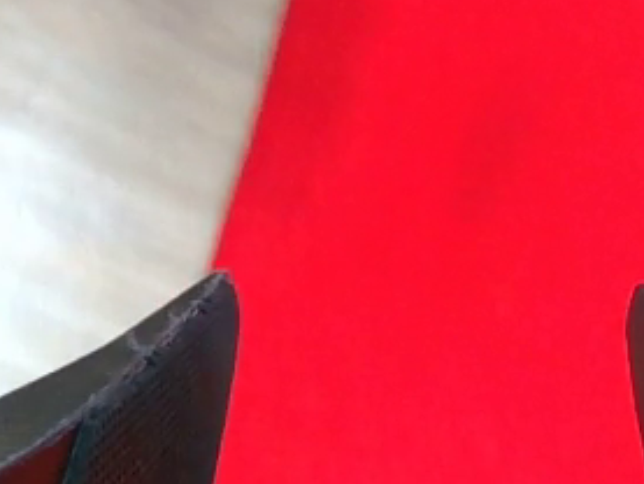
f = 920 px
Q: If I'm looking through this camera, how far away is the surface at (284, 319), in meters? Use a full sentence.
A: From where the picture was taken, the surface at (284, 319) is about 0.283 meters away.
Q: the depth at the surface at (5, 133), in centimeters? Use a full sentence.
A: In this image, the depth of the surface at (5, 133) is roughly 27.9 centimeters.
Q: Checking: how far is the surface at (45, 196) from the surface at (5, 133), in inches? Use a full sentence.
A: The vector from the surface at (45, 196) to the surface at (5, 133) has a length of 0.8 inches.
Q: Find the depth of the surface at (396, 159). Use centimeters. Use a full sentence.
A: From the lens, the surface at (396, 159) is about 27.8 centimeters away.
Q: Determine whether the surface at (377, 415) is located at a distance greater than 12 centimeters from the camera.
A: Yes
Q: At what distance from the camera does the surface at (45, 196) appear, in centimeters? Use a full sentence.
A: The camera is separated from the surface at (45, 196) by 28.1 centimeters.
